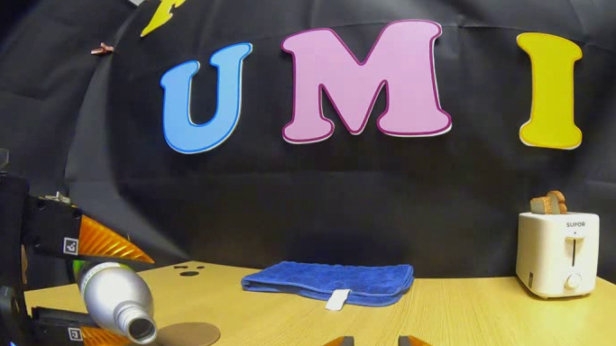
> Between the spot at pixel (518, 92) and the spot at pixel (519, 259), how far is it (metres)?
0.429
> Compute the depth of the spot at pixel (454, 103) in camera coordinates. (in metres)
0.549
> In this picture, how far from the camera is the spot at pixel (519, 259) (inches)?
18.8
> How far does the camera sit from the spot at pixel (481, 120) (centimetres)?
53.0
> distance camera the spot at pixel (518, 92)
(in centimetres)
48.6
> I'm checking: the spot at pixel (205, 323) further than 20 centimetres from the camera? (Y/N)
Y
